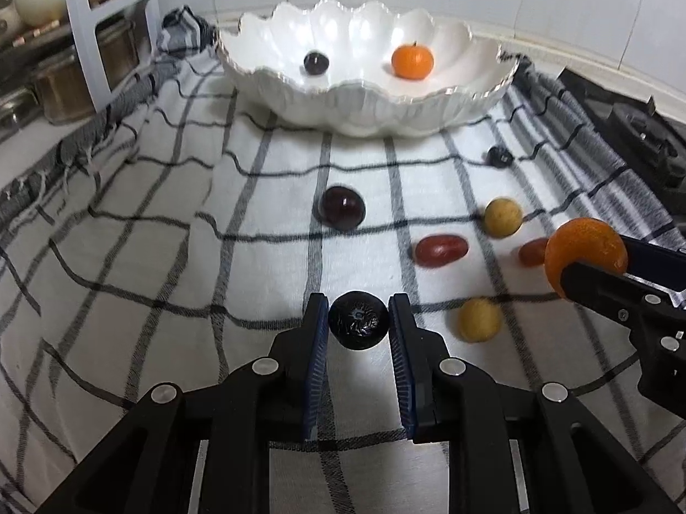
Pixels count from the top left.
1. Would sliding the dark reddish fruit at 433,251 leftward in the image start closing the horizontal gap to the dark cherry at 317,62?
yes
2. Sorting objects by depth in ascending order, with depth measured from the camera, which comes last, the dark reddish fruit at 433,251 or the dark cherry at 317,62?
the dark cherry
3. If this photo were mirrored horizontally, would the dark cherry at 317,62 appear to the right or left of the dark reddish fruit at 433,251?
right
